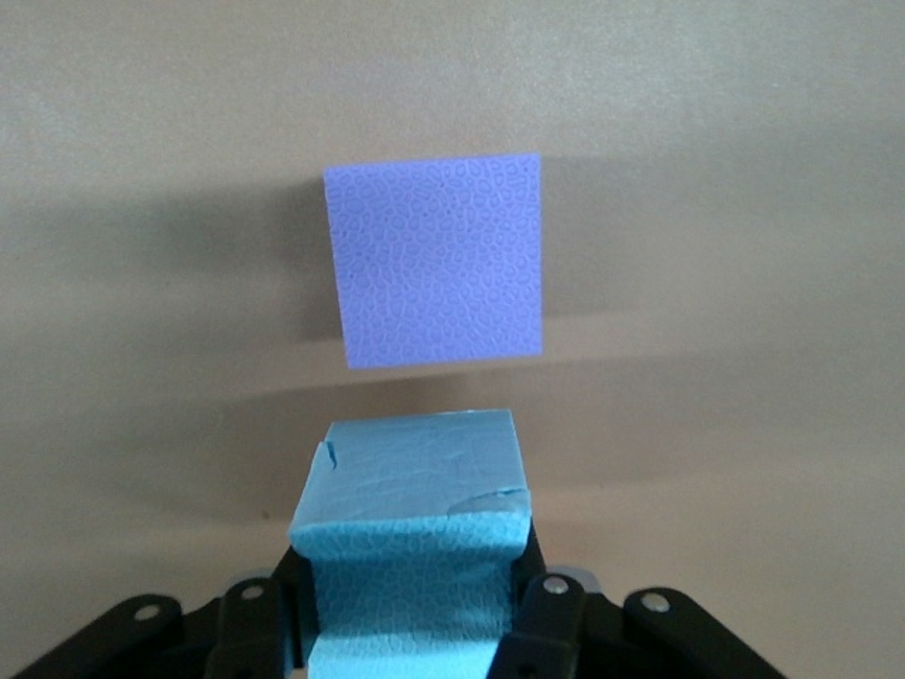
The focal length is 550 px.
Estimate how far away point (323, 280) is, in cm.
21.8
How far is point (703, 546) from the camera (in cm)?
27.1
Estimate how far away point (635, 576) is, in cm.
27.5
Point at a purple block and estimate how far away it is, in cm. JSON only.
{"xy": [434, 239], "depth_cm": 15.4}
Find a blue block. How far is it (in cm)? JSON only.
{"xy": [410, 526], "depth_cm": 13.0}
